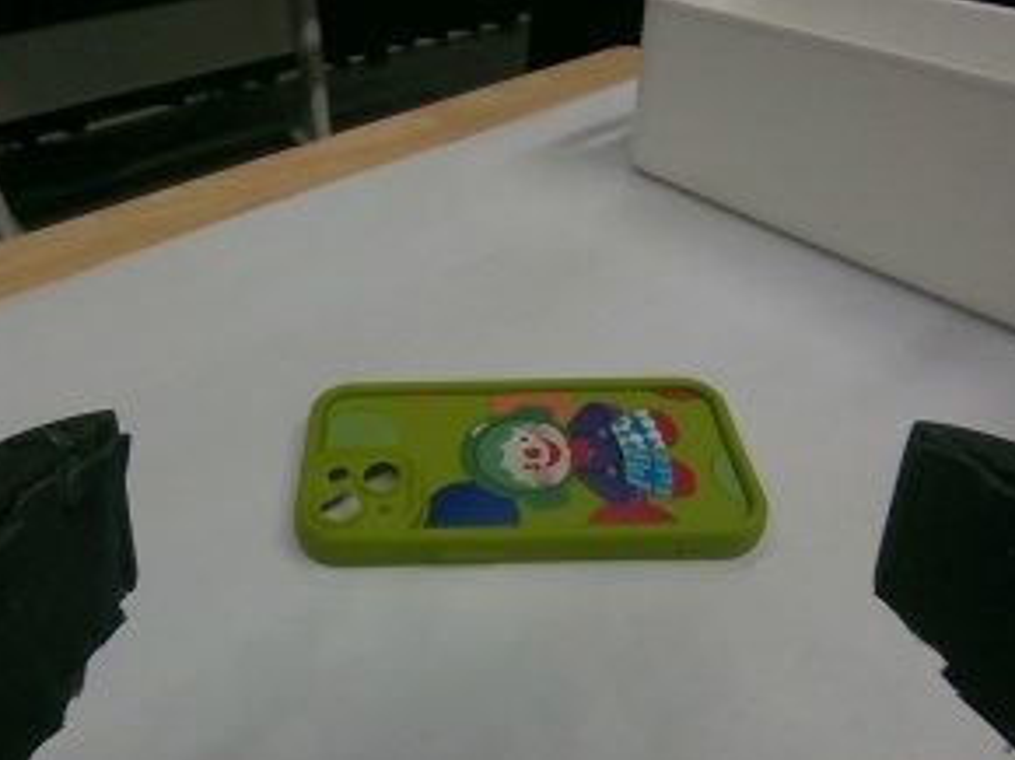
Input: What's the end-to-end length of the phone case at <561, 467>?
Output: 14.8 centimeters
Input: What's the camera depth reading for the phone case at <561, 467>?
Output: 25.2 centimeters
